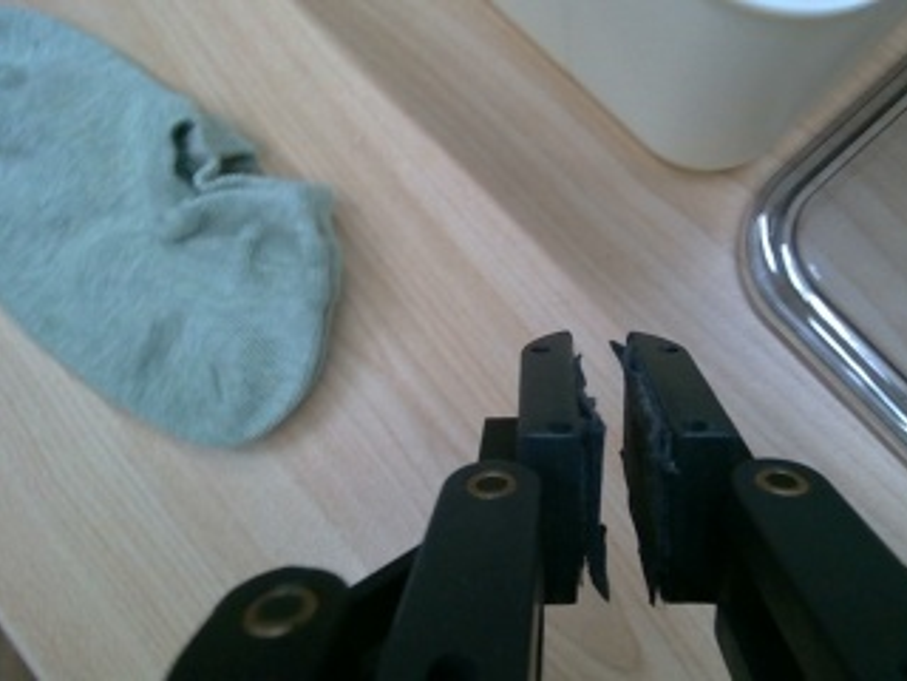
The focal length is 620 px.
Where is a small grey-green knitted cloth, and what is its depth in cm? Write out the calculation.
Pixel: (151, 253)
Edges: (37, 339), (191, 104)
Size in pixels = sqrt((191 - 37)^2 + (339 - 104)^2) = 281 px
Real size: about 8.1 cm
Depth = focal length * real size / size in pixels = 620 * 8.1 / 281 = 17.9 cm
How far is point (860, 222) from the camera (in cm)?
17.8
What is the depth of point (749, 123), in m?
0.149
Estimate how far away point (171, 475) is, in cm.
16.9
